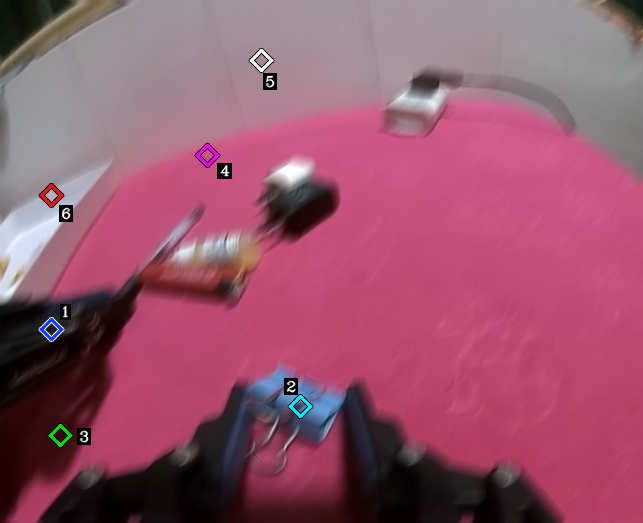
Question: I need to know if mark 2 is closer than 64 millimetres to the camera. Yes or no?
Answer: no

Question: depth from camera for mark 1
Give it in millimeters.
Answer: ~110 millimetres

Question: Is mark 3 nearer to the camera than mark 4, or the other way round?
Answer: mark 3

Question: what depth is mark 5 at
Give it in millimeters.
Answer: ~363 millimetres

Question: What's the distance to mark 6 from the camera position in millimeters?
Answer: ~363 millimetres

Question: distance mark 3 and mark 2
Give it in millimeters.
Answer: ~151 millimetres

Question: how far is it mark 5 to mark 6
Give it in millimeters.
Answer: ~365 millimetres

